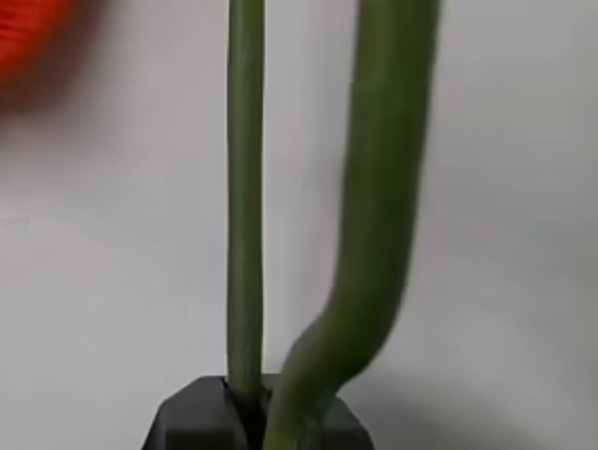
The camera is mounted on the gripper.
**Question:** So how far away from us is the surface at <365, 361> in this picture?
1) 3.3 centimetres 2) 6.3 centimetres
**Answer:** 2

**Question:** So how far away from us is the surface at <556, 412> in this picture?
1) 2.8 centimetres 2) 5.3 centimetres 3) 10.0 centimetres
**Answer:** 3

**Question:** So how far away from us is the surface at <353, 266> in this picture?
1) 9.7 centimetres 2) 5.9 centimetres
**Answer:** 2

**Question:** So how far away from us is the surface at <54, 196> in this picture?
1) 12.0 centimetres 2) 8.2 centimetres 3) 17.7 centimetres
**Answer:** 1

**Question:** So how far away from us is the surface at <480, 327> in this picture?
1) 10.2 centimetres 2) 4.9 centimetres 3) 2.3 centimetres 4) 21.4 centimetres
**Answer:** 1

